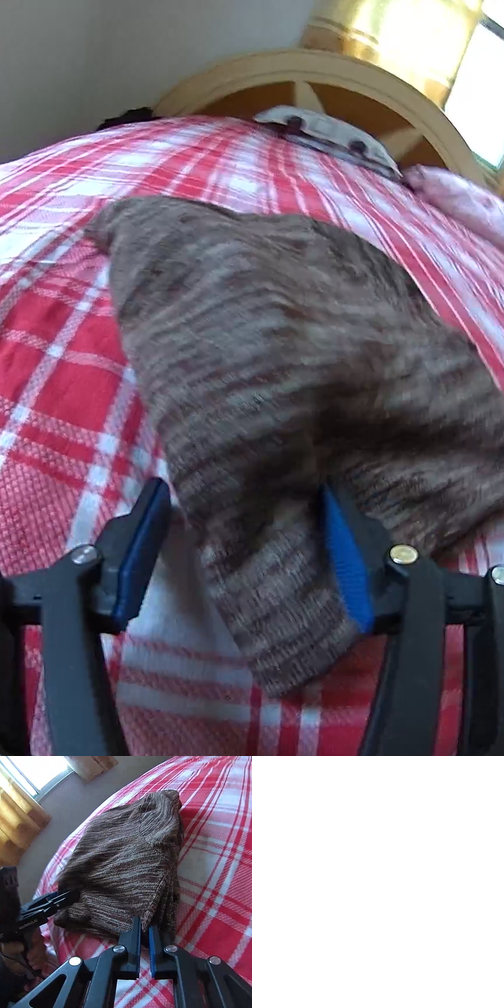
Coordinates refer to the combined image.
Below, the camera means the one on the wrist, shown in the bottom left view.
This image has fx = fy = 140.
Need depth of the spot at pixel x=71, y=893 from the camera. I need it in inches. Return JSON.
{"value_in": 7.5}
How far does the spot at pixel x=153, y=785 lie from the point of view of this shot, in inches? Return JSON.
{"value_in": 14.4}
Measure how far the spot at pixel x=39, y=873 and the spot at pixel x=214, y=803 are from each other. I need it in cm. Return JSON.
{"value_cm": 137.4}
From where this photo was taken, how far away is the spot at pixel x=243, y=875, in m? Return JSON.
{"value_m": 0.100}
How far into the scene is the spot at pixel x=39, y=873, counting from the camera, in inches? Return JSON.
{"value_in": 45.6}
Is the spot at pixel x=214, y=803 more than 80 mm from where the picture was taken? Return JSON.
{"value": true}
